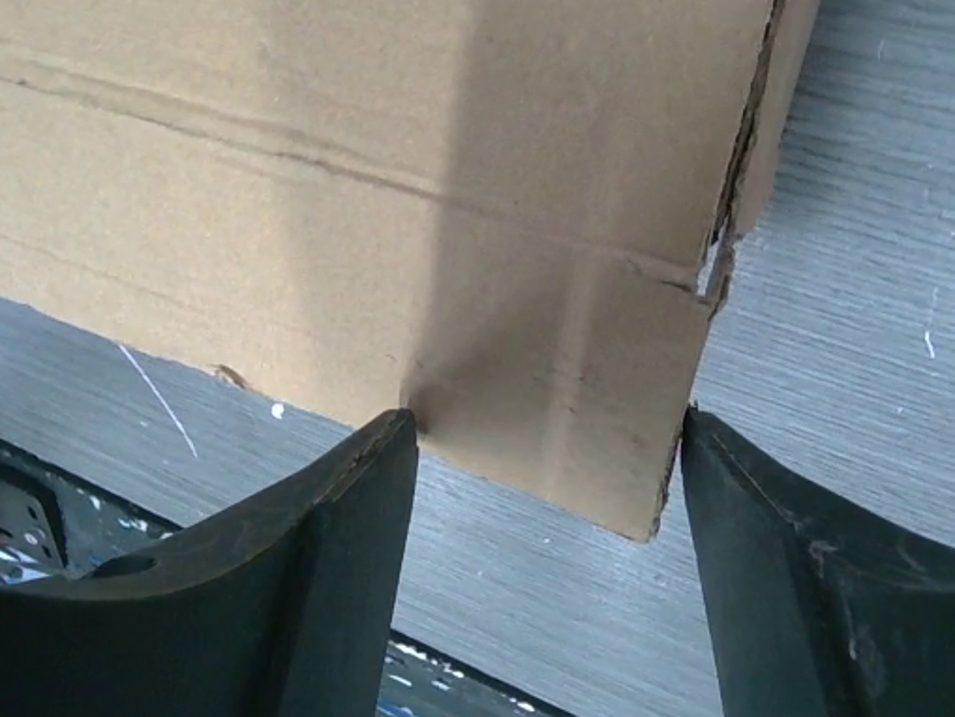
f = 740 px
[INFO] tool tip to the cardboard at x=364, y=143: 6.3 centimeters
